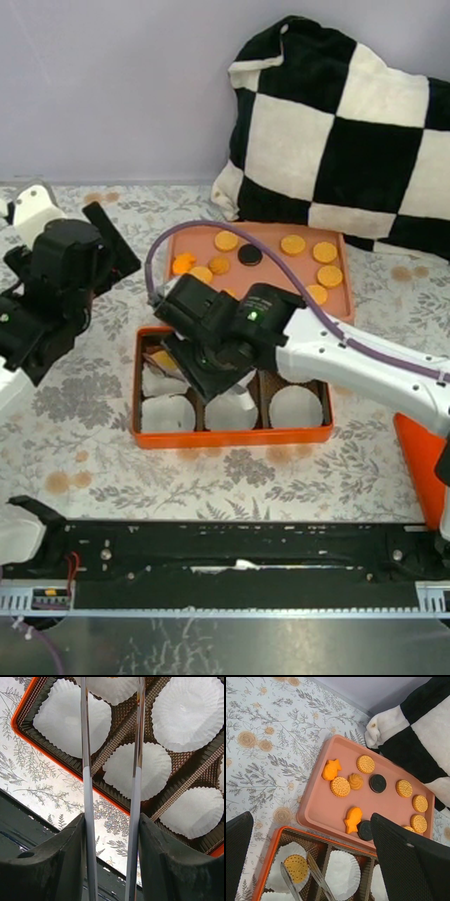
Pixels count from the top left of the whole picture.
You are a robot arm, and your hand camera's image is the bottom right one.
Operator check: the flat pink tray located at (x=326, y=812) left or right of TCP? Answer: right
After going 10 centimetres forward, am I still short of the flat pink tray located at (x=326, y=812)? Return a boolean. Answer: true
